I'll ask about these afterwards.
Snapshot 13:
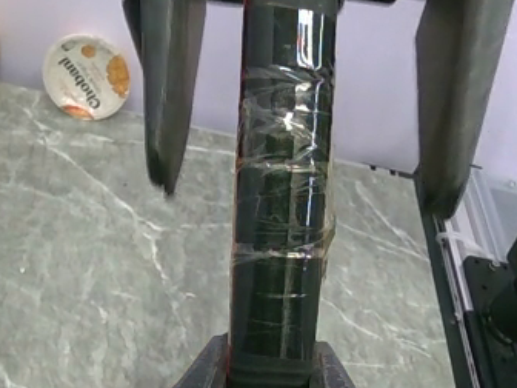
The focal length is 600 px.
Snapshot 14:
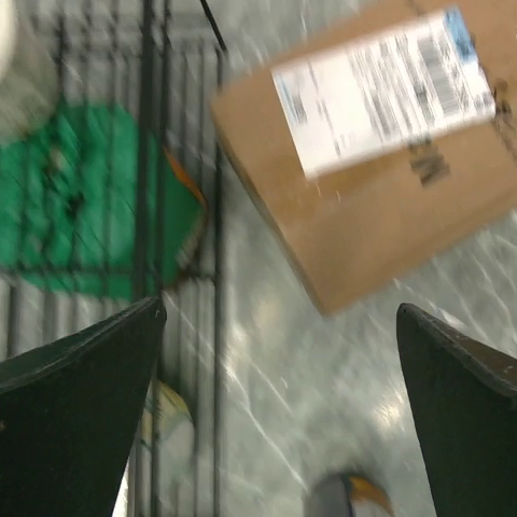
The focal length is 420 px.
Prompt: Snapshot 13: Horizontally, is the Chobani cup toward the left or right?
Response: left

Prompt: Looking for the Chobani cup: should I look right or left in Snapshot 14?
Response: left

